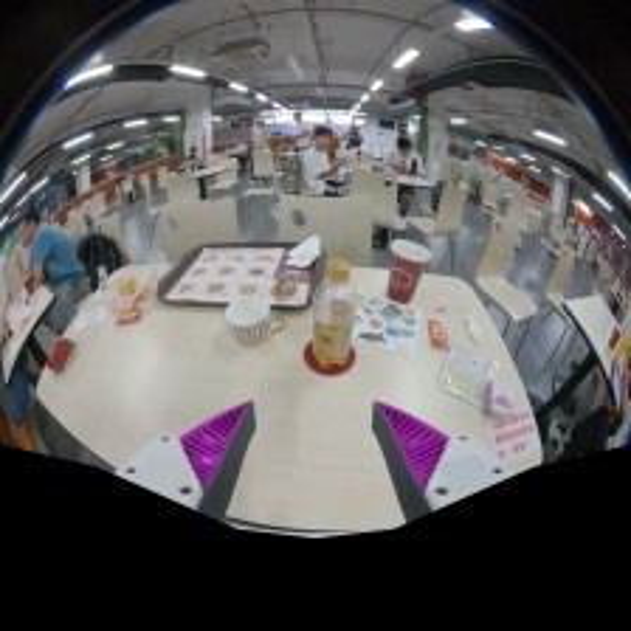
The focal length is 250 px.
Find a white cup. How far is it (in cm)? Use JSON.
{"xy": [252, 319], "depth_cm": 42.1}
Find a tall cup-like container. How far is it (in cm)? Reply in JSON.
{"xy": [336, 297], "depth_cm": 31.9}
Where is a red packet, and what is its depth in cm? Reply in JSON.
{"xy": [438, 339], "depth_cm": 46.0}
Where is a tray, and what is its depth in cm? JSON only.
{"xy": [316, 271], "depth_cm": 57.7}
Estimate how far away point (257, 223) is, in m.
3.063
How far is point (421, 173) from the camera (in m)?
2.210
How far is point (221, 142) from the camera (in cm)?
567.4
